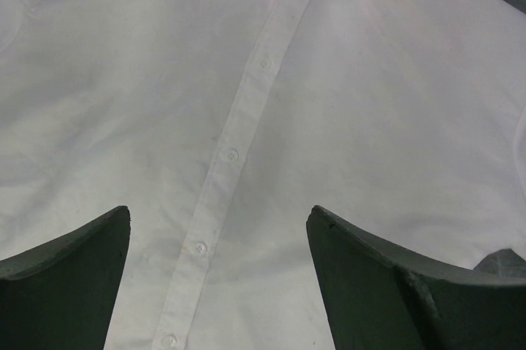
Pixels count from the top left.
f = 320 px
> Quick one: fingertip distance to the shirt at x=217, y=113?
13.6 centimetres
> How far must I push the gripper forward so the fingertips line up with the button at x=230, y=156?
10.2 centimetres
> L/R offset to the button at x=230, y=156 from the tips?
right 0.9 centimetres
